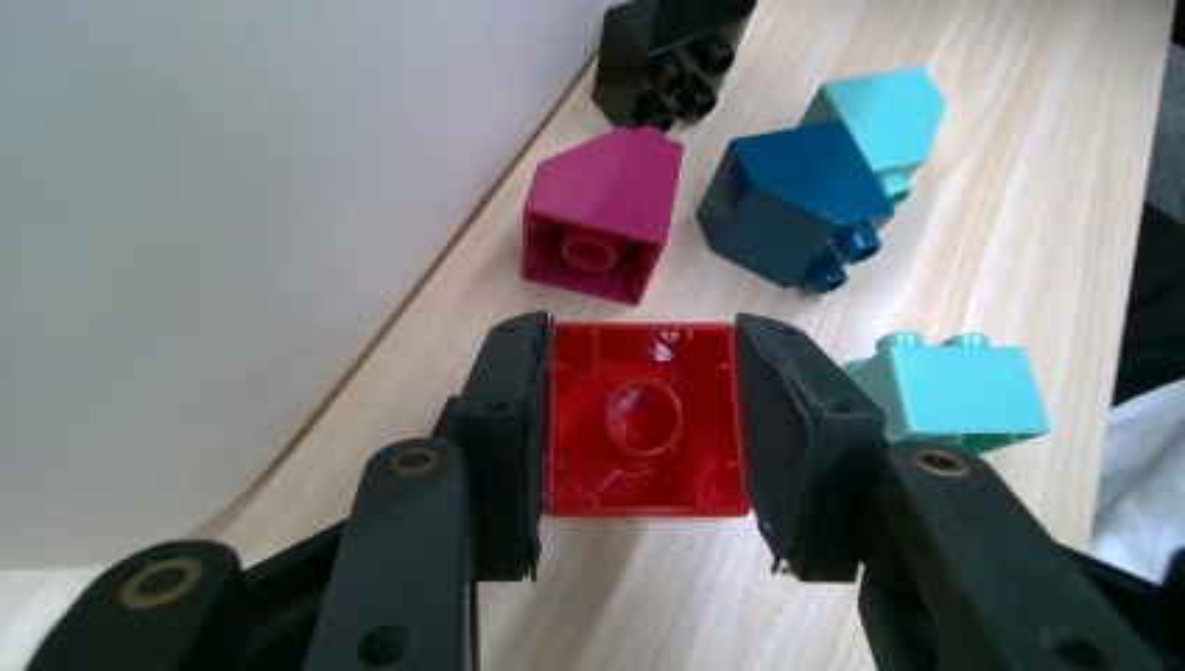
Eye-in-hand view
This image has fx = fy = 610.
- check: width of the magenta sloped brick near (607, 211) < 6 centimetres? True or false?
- true
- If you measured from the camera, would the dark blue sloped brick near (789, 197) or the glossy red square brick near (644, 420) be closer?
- the glossy red square brick
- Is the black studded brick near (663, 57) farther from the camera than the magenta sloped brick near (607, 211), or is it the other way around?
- the black studded brick
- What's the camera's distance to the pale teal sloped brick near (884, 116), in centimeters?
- 15.4 centimetres
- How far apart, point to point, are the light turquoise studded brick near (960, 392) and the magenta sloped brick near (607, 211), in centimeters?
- 8.2 centimetres
